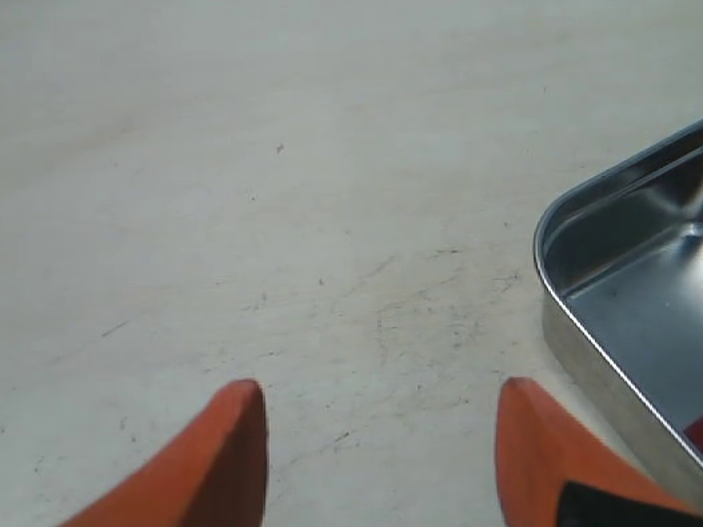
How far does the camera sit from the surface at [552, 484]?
Maybe 3.5 inches.
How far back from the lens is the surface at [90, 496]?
The surface at [90, 496] sits about 10.9 inches away.
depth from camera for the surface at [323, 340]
Maybe 12.2 inches.
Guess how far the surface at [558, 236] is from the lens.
10.7 inches, roughly.
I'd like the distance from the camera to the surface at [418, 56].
Close to 16.6 inches.
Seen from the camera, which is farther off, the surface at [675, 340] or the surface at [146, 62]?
The surface at [146, 62].
